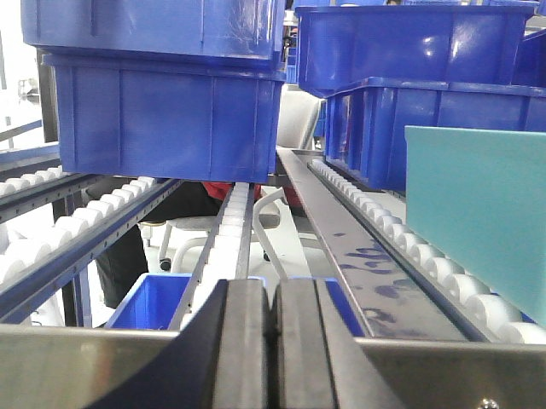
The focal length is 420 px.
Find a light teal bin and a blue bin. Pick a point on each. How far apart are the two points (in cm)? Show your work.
Light teal bin: at (476, 191), depth ≈ 31.6 cm
Blue bin: at (150, 118), depth ≈ 62.9 cm
Offset across the image ≈ 33.9 cm
Depth offset = 62.9 − 31.6 = 31.3 cm
Distance = √(offset across the image² + depth offset²) = √(33.9² + 31.3²) = 46.1 cm
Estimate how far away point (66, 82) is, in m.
0.601
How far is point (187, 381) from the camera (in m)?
0.067
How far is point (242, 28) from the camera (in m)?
0.558
